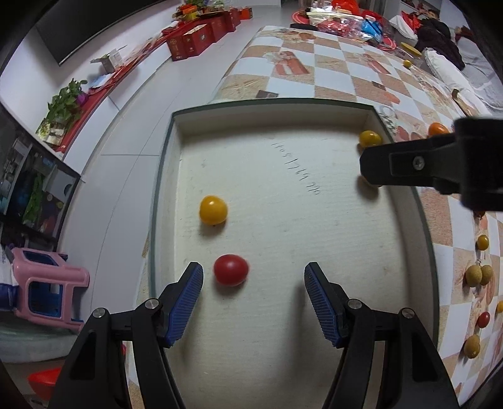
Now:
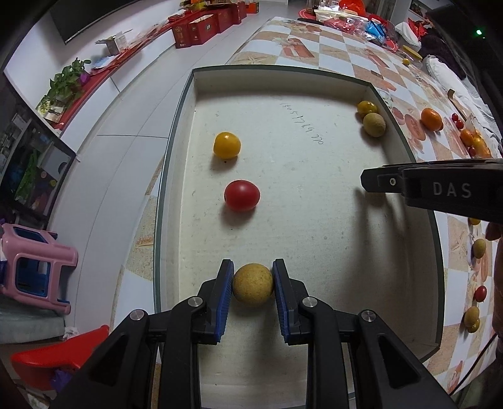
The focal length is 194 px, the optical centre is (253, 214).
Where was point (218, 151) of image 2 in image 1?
[204, 218]
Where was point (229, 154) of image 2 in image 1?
[216, 221]
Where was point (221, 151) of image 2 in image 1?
[208, 219]
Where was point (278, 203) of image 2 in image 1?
[269, 271]
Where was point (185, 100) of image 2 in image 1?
[166, 157]
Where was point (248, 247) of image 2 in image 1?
[240, 316]
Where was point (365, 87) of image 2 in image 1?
[367, 111]
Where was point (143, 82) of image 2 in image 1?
[143, 99]
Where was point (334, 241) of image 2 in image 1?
hidden
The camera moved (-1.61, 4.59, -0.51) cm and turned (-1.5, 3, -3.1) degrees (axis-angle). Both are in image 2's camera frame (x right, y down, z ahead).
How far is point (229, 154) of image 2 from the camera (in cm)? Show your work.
In image 1: (216, 221)
Lens distortion: small
Without the rotation = (216, 221) rotated by (1.5, -3, 3.1) degrees = (205, 214)
Shift in y = 214 - 154 = 60 px
Pixels from centre = 214 - 214 = 0 px
Depth = (focal length · move down - pixels from centre · move ahead) / shift = (194 · 4.59 - 0 · (-0.51)) / 60 = (890.46 - 0) / 60 = 890.46 / 60 = 14.8 cm
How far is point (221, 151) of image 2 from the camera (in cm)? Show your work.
In image 1: (208, 219)
Lens distortion: small
Without the rotation = (208, 219) rotated by (1.5, -3, 3.1) degrees = (197, 211)
Shift in y = 211 - 151 = 60 px
Pixels from centre = 211 - 214 = -3 px
Depth = (focal length · move down - pixels from centre · move ahead) / shift = (194 · 4.59 - (-3) · (-0.51)) / 60 = (890.46 - 1.53) / 60 = 888.93 / 60 = 14.8 cm
